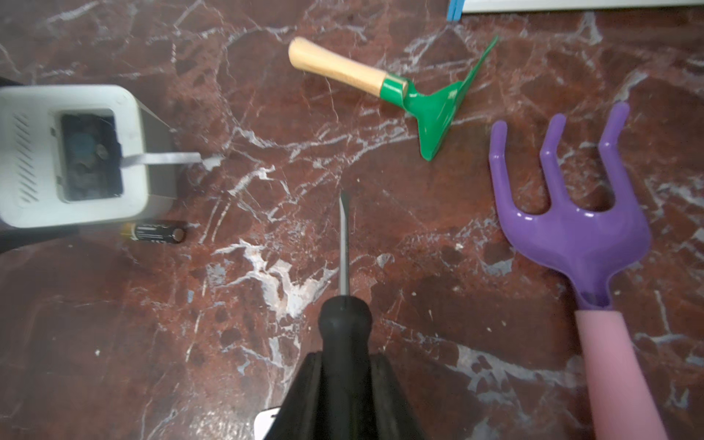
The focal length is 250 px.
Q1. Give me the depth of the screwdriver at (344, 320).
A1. 9.0 cm

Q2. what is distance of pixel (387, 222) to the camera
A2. 17.3 cm

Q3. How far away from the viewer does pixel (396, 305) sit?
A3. 15.6 cm

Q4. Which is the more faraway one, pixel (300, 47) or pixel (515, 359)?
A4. Pixel (300, 47)

